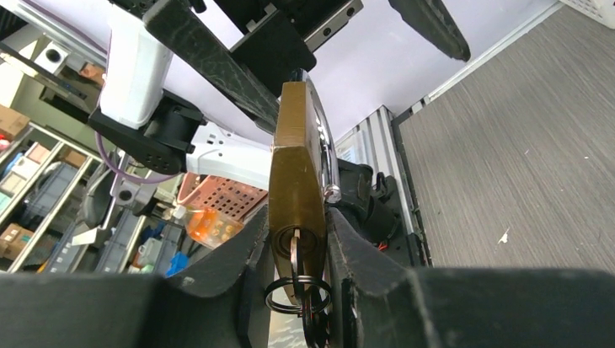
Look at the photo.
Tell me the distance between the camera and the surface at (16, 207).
around 11 ft
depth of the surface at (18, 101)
around 12 ft
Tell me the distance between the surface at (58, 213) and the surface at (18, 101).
around 4 ft
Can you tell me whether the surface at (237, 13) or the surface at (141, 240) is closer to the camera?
the surface at (237, 13)
